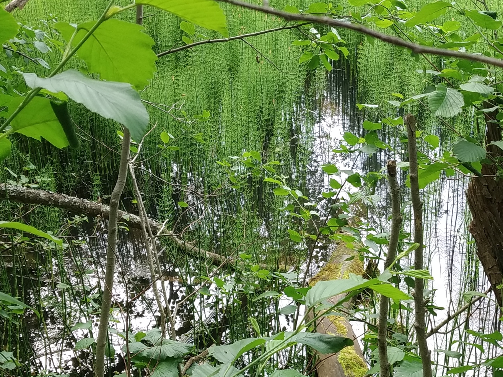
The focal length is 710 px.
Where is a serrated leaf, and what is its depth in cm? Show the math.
Location: (97, 97)
Edge pixels: (21, 72), (147, 118)
Span in pixels = √((147 − 21)² + (118 − 72)²) = 134 px
Real span ≈ 9.4 cm
Distance = focal length × real span ÷ span in pixels = 710 × 9.4 ÷ 134 = 49.8 cm
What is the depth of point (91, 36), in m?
0.537
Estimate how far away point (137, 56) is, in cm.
54.6
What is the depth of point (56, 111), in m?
0.560
